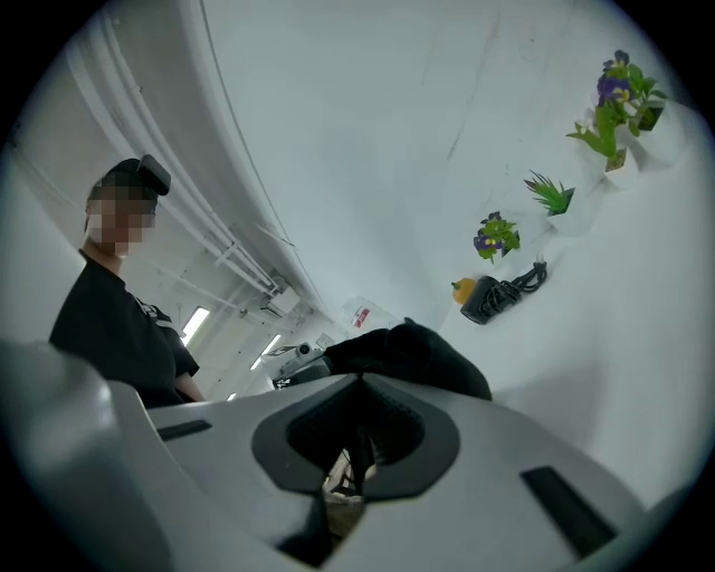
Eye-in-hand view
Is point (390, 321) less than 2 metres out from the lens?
yes

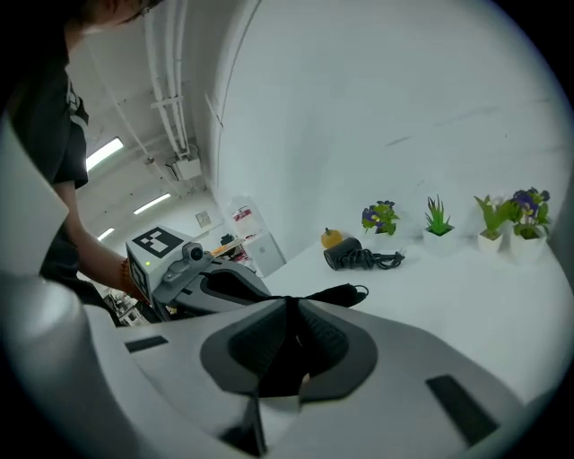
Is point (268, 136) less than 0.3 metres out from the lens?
no

